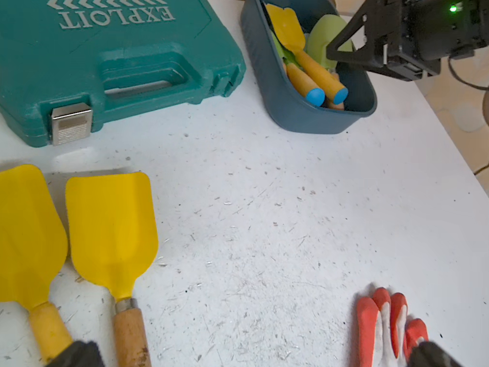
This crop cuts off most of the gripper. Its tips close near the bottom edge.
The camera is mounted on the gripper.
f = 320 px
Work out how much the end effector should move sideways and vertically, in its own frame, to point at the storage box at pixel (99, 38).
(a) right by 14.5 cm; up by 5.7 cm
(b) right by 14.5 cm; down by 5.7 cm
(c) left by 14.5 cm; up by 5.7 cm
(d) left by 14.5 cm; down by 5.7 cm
c
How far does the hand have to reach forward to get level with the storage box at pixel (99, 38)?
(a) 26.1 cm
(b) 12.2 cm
a
